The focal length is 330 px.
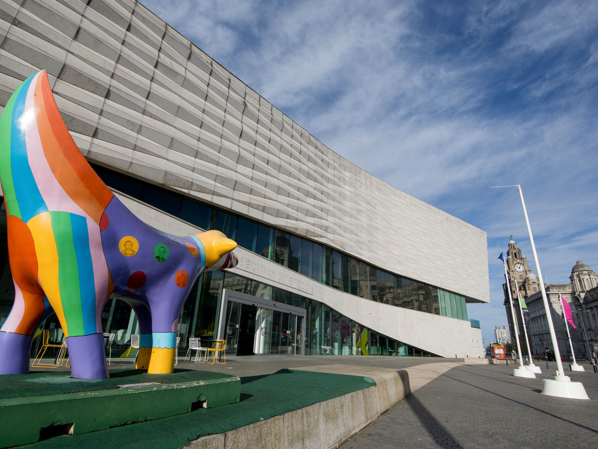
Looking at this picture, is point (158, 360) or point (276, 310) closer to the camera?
point (158, 360)

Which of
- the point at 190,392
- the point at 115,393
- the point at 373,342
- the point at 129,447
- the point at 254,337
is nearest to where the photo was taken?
the point at 129,447

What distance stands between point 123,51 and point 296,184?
12395 mm

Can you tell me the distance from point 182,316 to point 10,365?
36.3ft

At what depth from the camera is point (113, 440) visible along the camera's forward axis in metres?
2.36

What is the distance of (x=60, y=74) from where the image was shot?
11.9 meters

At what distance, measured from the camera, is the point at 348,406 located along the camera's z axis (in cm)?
529

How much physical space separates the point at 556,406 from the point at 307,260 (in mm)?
16043

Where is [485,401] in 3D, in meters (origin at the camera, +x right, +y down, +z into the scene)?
(4.99, 4.73, 9.11)

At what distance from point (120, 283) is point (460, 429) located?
237 inches

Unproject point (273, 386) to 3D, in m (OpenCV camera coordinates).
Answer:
(-0.46, 2.89, 5.94)

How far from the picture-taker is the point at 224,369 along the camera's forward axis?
9.74 m

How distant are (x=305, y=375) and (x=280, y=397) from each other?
3523 millimetres

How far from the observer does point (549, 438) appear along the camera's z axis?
5.48m

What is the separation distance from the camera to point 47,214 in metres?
3.45

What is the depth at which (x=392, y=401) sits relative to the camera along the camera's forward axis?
7.67 meters

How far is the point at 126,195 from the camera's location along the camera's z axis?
44.0 feet

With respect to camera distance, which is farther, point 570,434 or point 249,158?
point 249,158

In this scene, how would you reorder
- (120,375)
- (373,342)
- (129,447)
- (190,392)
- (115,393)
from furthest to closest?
(373,342), (120,375), (190,392), (115,393), (129,447)

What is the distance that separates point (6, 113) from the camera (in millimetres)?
3553

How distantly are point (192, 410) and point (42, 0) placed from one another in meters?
15.3

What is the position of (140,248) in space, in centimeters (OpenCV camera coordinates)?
(-210, 31, 432)

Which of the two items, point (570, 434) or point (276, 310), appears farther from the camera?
point (276, 310)
